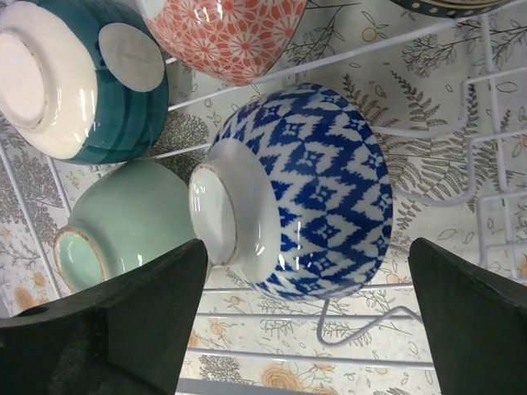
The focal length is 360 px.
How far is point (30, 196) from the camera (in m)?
0.380
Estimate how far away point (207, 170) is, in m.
0.155
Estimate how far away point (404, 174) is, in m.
0.226
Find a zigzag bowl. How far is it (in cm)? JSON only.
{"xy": [302, 190], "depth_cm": 14.1}
